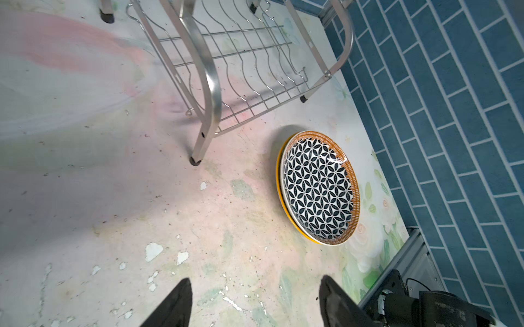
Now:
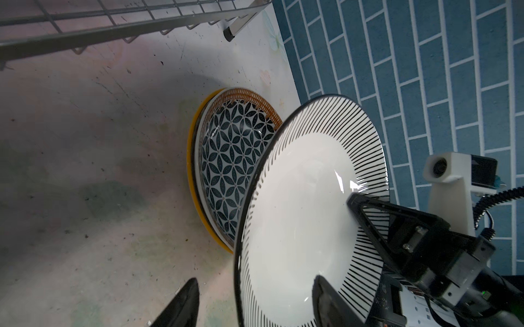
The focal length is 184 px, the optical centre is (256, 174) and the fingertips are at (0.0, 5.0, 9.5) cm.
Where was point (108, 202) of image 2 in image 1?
[239, 189]
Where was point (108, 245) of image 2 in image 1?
[237, 209]
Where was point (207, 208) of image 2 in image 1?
[287, 202]
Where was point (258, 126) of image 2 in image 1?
[323, 155]
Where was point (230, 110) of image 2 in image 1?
[302, 144]
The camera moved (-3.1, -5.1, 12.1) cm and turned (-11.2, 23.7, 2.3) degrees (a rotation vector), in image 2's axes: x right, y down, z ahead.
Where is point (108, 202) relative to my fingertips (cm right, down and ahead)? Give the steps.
In image 1: (239, 189)
Lens distortion: small
With the camera's turn undone = (239, 189) rotated by (11.2, -23.7, -2.3) degrees = (154, 154)
Shift in y = 154 - 202 = -48 px
Pixels from centre = 154 - 174 = -20 px
Depth = (focal length * move down - pixels from centre * move ahead) / shift = (184 * (-5.1) - (-20) * 12.1) / (-48) = (-938.4 - (-242)) / (-48) = -696.4 / (-48) = 14.5 cm
Right of the camera ≈ -11.7 cm
Down from the camera ≈ 2.0 cm
From the fingertips = (right, down, depth) - fingertips = (-11.7, 2.0, 14.5) - (0.0, 5.0, 9.5) = (-11.7, -3.0, 5.0) cm
Between the fingers? no
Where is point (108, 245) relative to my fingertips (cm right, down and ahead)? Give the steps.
In image 1: (237, 209)
Lens distortion: small
With the camera's turn undone = (237, 209) rotated by (11.2, -23.7, -2.3) degrees = (154, 177)
Shift in y = 177 - 245 = -68 px
Pixels from centre = 177 - 174 = 3 px
Depth = (focal length * move down - pixels from centre * move ahead) / shift = (184 * (-5.1) - 3 * 12.1) / (-68) = (-938.4 - 36.3) / (-68) = -974.7 / (-68) = 14.3 cm
Right of the camera ≈ -11.5 cm
Down from the camera ≈ 5.1 cm
From the fingertips = (right, down, depth) - fingertips = (-11.5, 5.1, 14.3) - (0.0, 5.0, 9.5) = (-11.5, 0.1, 4.8) cm
Between the fingers? no
